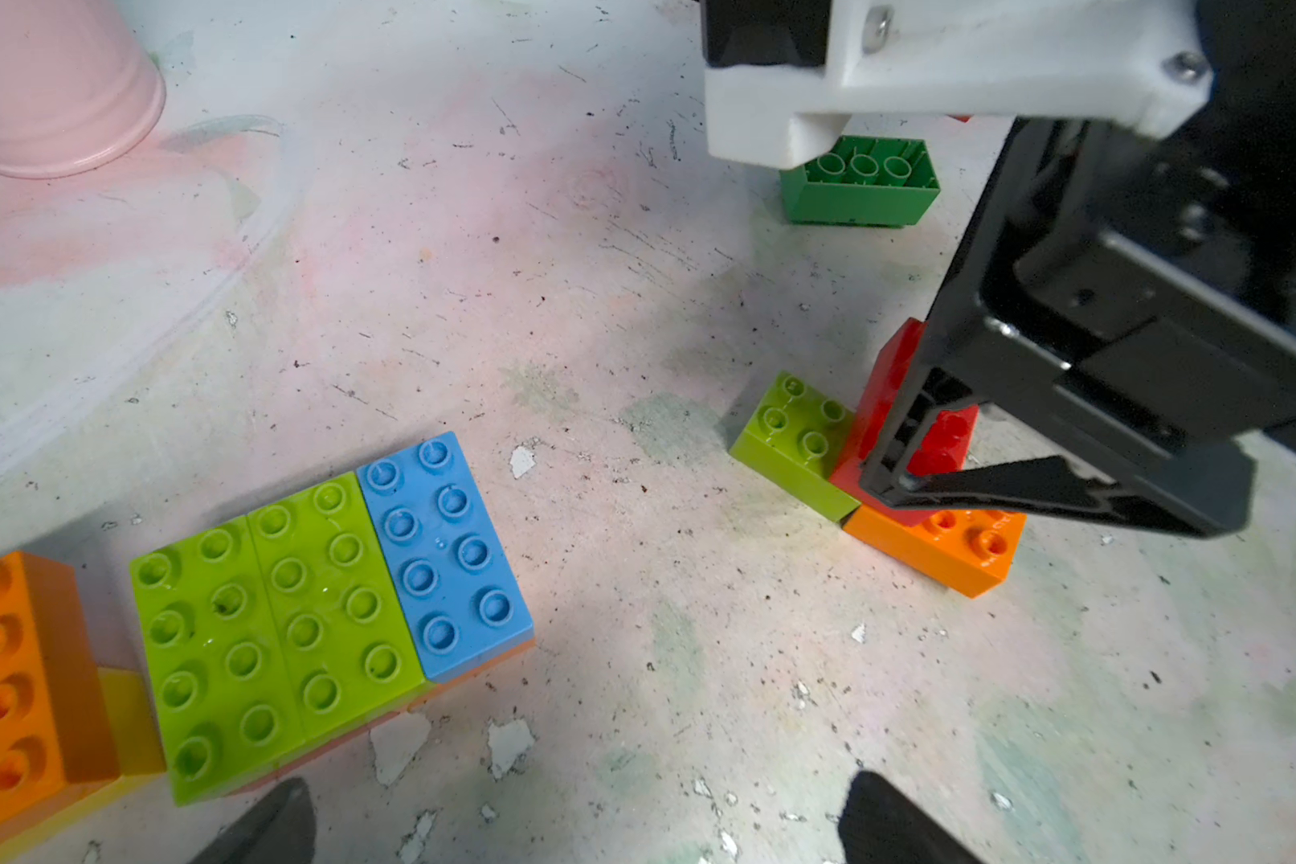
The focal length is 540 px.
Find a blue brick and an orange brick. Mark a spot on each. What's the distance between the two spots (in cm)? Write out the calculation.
Blue brick: pixel (464, 607), depth ~ 15.0 cm
Orange brick: pixel (10, 740), depth ~ 13.3 cm
Offset in the image plane ~ 11.3 cm
Depth offset = 15.0 - 13.3 = 1.7 cm
Straight-line distance = sqrt(offset in the image plane**2 + depth offset**2) = sqrt(11.3**2 + 1.7**2) = 11.4 cm
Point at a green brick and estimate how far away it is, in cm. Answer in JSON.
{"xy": [791, 439], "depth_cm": 19.6}
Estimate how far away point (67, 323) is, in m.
0.220
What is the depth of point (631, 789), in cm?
17.1
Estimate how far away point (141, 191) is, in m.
0.246
